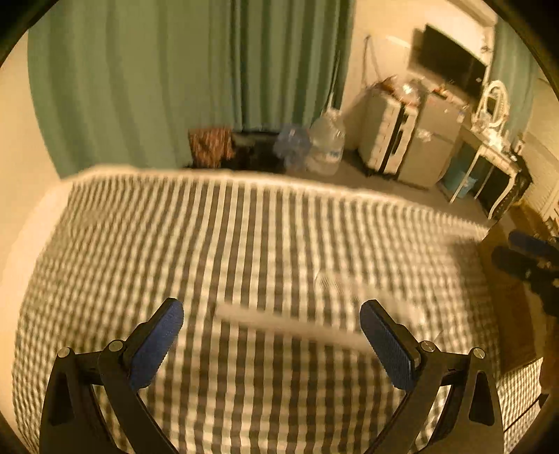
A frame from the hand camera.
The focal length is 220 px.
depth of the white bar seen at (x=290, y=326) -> about 19.8 centimetres
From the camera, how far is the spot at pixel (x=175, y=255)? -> about 23.7 centimetres
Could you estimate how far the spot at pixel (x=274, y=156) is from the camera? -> about 139.1 centimetres
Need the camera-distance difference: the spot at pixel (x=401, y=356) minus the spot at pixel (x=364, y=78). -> about -115.2 centimetres
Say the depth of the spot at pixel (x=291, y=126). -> about 143.1 centimetres
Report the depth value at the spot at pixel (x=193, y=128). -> about 117.6 centimetres
